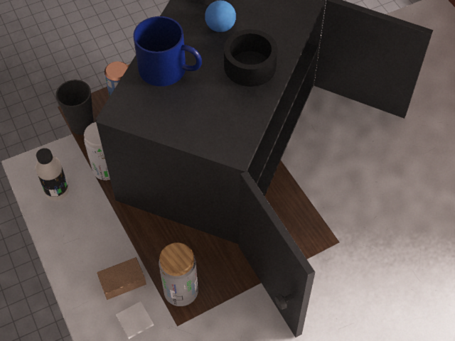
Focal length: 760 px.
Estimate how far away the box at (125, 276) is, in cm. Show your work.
True span ≈ 8.0 cm
Edges: (102, 285), (141, 270)
Span in pixels = √((141 - 102)² + (285 - 270)²) = 42 px
Depth = focal length × true span / span in pixels = 760 × 8.0 / 42 = 144.8 cm
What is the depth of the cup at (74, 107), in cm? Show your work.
True span ≈ 6.6 cm
Edges: (63, 113), (91, 100)
Span in pixels = √((91 - 63)² + (113 - 100)²) = 31 px
Depth = focal length × true span / span in pixels = 760 × 6.6 / 31 = 161.8 cm
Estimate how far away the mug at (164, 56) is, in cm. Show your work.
True span ≈ 12.2 cm
Edges: (143, 21), (178, 79)
Span in pixels = √((178 - 143)² + (79 - 21)²) = 68 px
Depth = focal length × true span / span in pixels = 760 × 12.2 / 68 = 136.4 cm
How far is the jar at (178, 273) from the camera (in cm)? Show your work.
True span ≈ 6.3 cm
Edges: (161, 276), (196, 272)
Span in pixels = √((196 - 161)² + (276 - 272)²) = 35 px
Depth = focal length × true span / span in pixels = 760 × 6.3 / 35 = 136.8 cm
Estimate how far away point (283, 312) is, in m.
1.405
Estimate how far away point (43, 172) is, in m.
1.486
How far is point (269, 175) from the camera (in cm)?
158.8
